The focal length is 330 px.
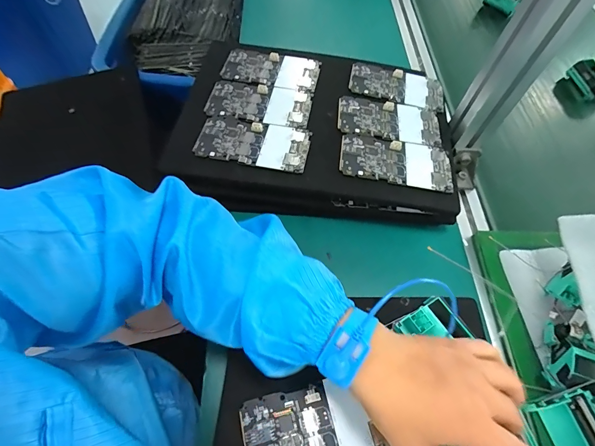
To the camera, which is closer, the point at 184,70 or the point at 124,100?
the point at 124,100

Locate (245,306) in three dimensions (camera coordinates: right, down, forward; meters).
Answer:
(-0.037, 0.061, 0.239)

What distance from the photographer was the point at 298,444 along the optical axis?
0.279 m

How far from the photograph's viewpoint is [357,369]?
0.219m

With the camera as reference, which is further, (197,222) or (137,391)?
(137,391)

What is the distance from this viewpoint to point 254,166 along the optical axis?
38.3cm

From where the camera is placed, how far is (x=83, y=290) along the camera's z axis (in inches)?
8.92

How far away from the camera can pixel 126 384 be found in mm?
307

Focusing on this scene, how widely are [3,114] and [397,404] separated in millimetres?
800

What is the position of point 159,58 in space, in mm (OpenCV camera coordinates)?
(-298, -357, 715)

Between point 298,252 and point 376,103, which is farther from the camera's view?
point 376,103

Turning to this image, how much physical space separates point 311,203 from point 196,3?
0.699 metres

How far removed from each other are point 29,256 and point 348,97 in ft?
1.259

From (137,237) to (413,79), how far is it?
43.0 cm

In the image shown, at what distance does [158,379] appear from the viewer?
0.369 m

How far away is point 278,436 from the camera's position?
28.2cm

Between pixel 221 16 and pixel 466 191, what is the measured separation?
2.273ft

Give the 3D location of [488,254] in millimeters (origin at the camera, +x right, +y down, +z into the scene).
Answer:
(224, 37, 389)

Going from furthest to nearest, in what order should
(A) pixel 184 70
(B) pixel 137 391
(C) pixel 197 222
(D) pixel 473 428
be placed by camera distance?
(A) pixel 184 70
(B) pixel 137 391
(C) pixel 197 222
(D) pixel 473 428

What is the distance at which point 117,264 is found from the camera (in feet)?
0.792

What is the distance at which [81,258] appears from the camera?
0.224m

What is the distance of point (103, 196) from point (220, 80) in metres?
0.261

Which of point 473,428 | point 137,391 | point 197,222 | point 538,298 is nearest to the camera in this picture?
point 473,428
